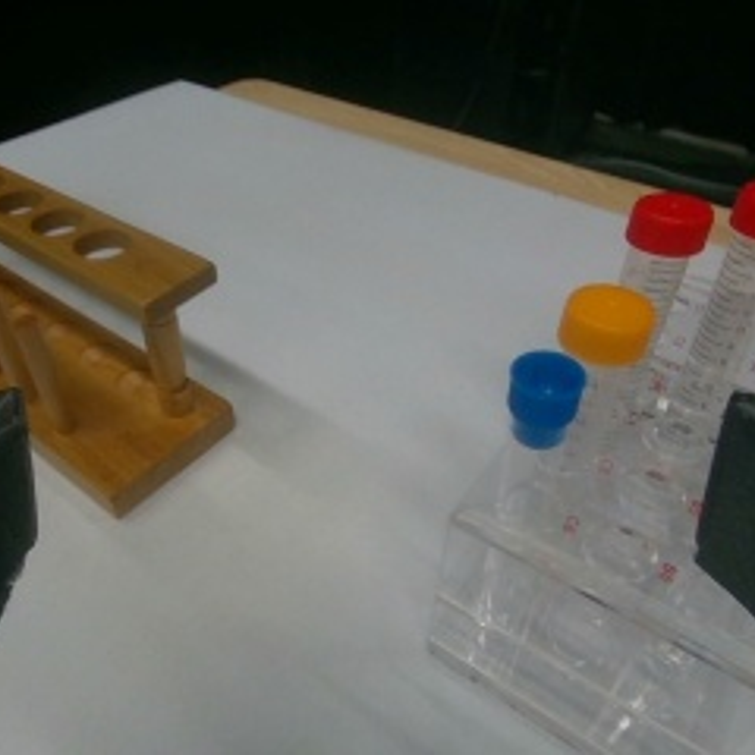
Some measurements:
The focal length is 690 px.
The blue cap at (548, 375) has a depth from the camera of 0.153 m.
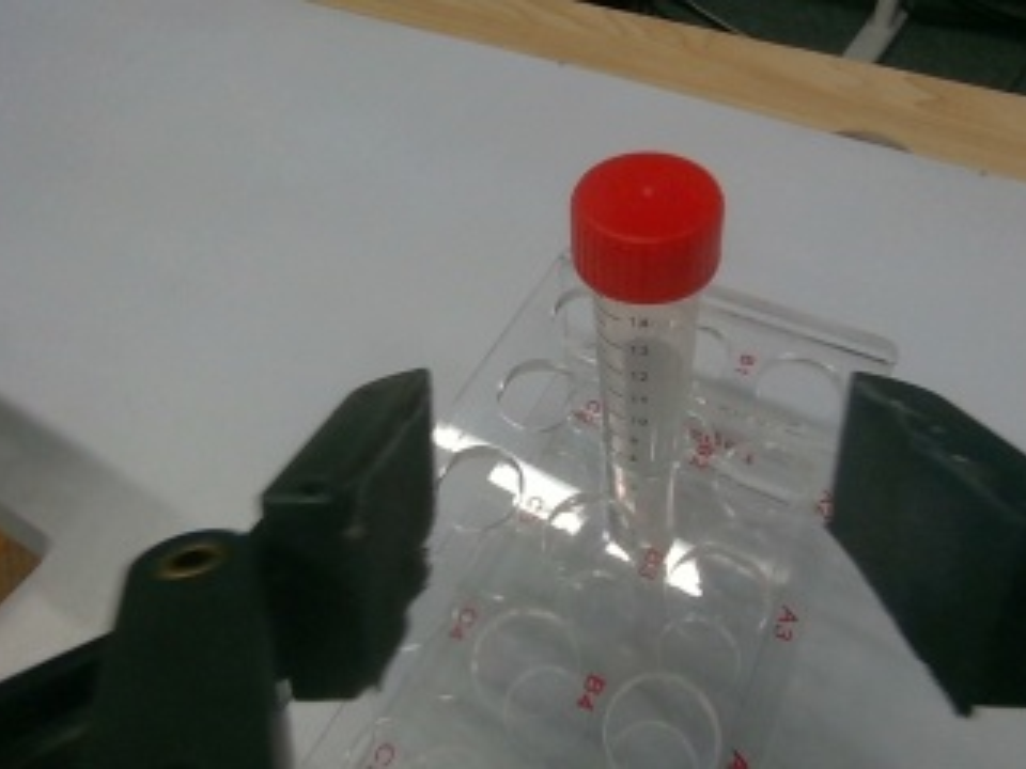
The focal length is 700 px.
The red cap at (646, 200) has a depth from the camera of 0.092 m.
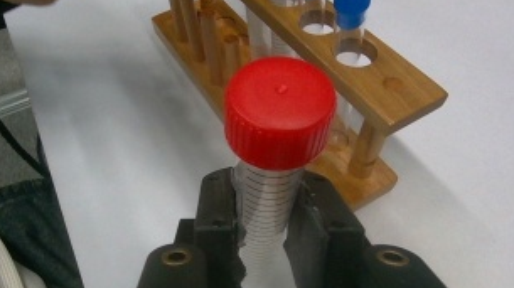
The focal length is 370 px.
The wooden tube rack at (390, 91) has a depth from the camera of 0.168 m.
